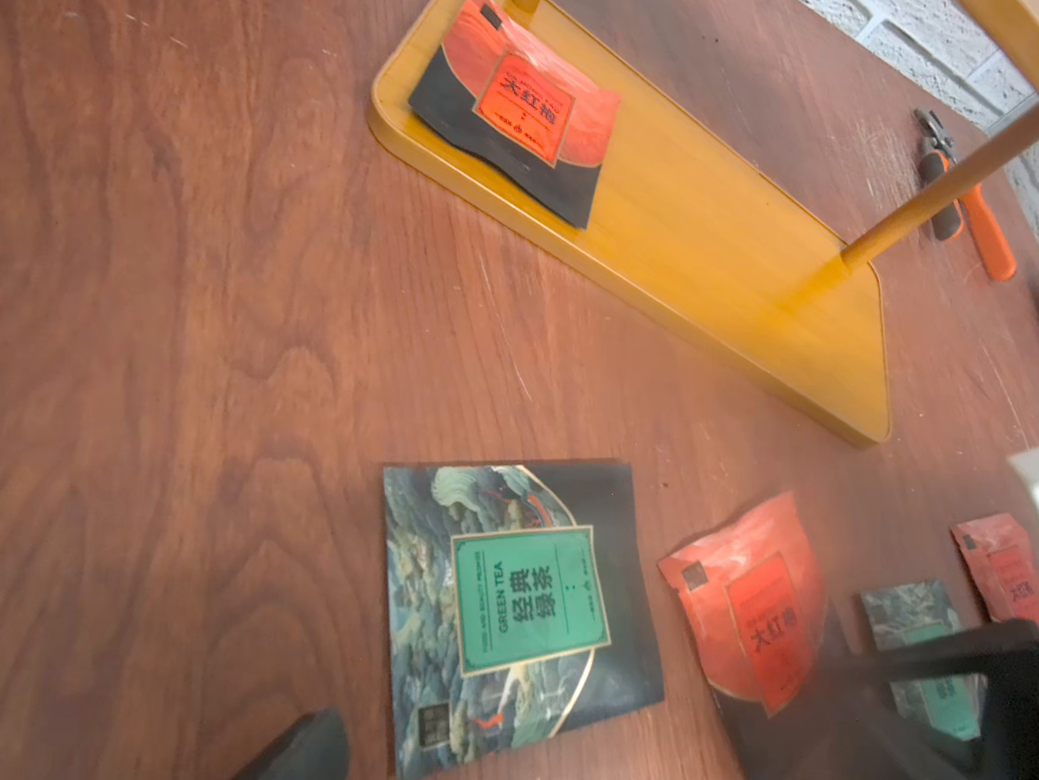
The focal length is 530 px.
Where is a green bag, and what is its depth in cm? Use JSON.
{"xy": [529, 620], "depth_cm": 16.5}
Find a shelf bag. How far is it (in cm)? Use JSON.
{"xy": [515, 107], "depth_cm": 22.4}
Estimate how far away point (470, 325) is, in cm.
19.6
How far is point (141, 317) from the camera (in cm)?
14.6
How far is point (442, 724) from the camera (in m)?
0.146
